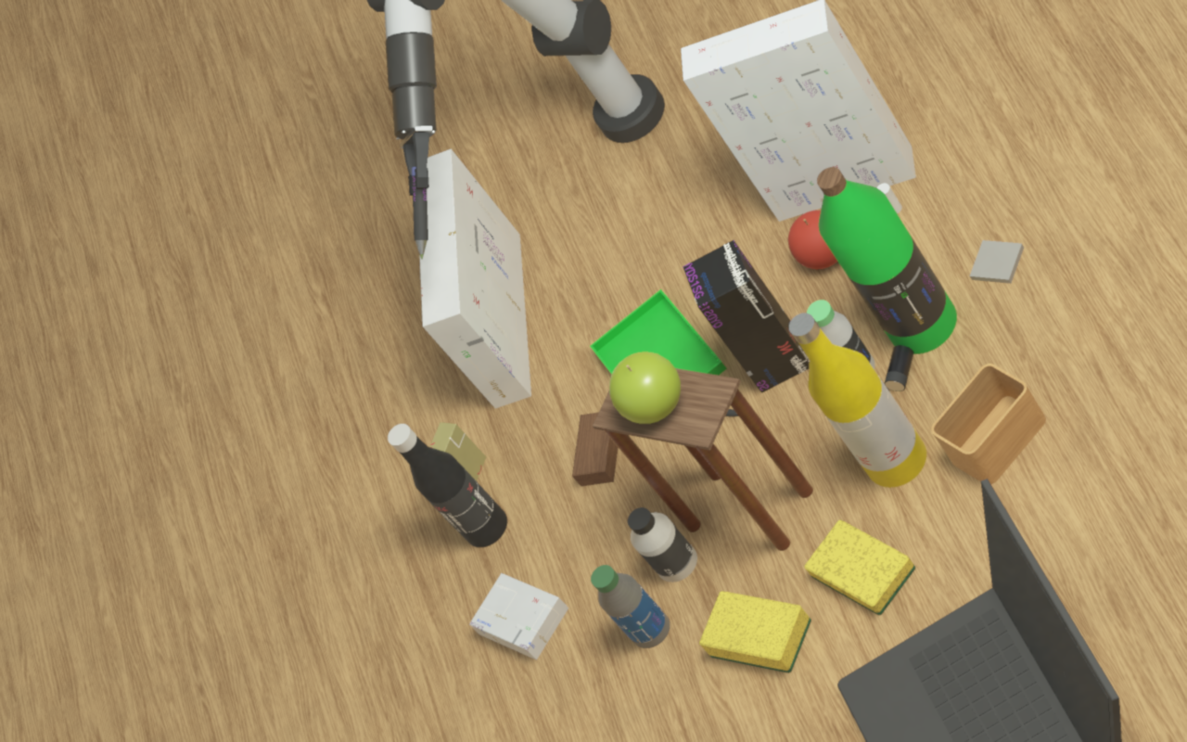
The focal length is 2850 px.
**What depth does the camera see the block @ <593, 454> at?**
The camera is 3.54 meters from the block @ <593, 454>.

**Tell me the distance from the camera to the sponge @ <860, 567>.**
It's 3.28 meters away.

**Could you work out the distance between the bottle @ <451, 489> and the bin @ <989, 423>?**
Looks like 0.66 meters.

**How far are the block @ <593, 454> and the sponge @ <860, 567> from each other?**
Close to 0.42 meters.

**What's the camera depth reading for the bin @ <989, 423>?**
Approximately 3.34 meters.

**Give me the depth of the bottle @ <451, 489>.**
Somewhere near 3.48 meters.

